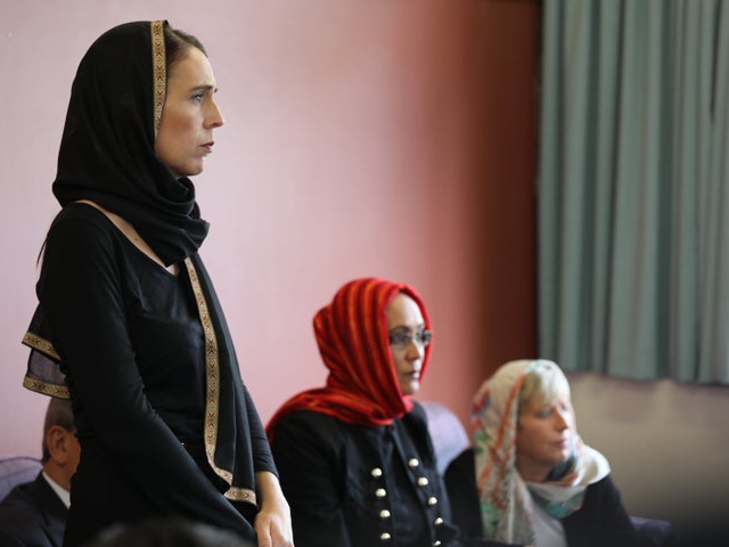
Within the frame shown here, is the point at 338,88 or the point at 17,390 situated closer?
the point at 17,390

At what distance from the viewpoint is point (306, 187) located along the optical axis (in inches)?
301

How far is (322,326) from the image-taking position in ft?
20.4

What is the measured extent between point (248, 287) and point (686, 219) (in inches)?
81.2

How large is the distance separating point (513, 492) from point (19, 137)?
1.68m

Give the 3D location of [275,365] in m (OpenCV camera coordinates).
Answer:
(-0.28, 0.29, 7.41)

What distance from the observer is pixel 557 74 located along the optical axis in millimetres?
9356

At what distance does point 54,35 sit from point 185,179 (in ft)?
7.41

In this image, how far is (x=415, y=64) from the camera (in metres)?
8.60

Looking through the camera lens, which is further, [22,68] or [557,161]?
[557,161]

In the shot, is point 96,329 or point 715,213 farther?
point 715,213

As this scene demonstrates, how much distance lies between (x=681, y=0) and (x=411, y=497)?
3.30 m

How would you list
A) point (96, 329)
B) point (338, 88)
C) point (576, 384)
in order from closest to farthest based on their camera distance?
point (96, 329)
point (338, 88)
point (576, 384)

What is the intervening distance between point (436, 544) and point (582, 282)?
12.2 feet

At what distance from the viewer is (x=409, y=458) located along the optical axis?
591 cm

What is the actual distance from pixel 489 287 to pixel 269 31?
94.4 inches

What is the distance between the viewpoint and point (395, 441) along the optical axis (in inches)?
233

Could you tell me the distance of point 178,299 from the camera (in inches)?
144

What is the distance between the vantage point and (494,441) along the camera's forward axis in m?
6.51

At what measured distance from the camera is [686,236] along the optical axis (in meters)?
8.58

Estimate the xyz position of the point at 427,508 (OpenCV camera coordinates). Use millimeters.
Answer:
(155, 575, 5810)

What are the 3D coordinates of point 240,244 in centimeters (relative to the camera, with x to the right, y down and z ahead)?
(-37, -9, 713)

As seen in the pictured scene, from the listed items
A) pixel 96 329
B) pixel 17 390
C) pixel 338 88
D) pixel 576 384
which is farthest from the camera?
pixel 576 384
